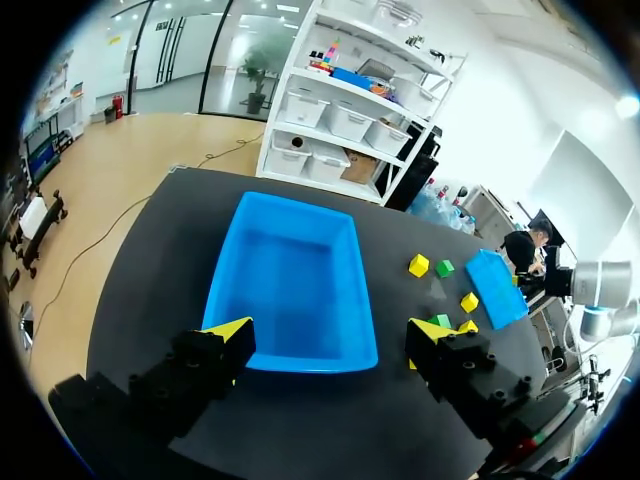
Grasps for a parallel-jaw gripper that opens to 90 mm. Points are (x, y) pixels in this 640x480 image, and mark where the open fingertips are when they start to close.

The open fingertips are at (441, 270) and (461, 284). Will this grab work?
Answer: No

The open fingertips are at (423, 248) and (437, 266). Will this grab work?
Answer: No

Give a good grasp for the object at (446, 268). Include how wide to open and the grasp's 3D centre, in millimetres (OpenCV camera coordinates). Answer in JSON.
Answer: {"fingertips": [[435, 262], [449, 279]], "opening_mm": 56, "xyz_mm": [270, 63, 452]}

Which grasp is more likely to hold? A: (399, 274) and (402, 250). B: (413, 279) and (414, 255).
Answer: B

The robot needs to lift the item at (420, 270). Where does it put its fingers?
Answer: [[406, 261], [425, 274]]

